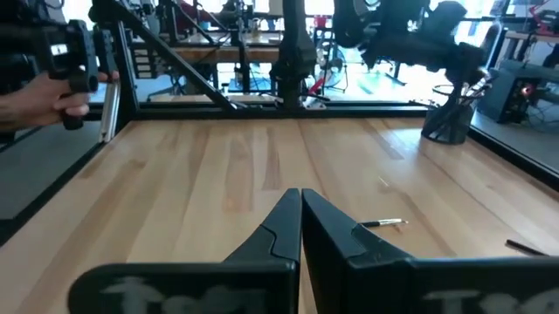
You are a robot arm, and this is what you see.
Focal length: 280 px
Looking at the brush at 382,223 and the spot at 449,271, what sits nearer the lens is the spot at 449,271.
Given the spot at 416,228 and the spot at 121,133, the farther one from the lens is the spot at 121,133.
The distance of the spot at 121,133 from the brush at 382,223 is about 0.508 metres.
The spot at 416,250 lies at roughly 0.311 metres from the camera.
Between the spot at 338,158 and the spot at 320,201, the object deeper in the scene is the spot at 338,158.
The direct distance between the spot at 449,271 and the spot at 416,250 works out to 0.319 metres.
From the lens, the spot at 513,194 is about 0.406 metres away.
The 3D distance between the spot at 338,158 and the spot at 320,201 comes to 0.414 metres.
